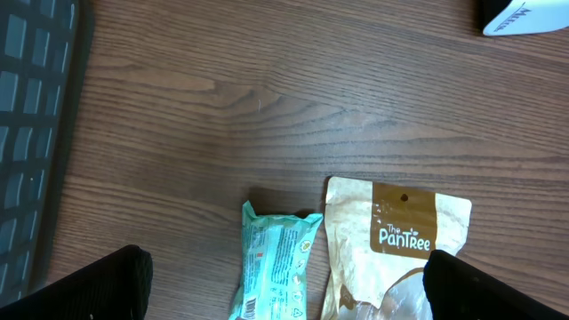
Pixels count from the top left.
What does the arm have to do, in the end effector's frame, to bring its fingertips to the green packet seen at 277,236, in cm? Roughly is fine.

left by 1; down by 11; forward by 14

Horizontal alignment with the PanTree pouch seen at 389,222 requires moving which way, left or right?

right

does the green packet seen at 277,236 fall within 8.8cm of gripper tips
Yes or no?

No

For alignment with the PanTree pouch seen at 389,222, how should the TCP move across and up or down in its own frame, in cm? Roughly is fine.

right by 10; down by 10

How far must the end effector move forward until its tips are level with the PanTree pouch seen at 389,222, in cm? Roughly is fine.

15

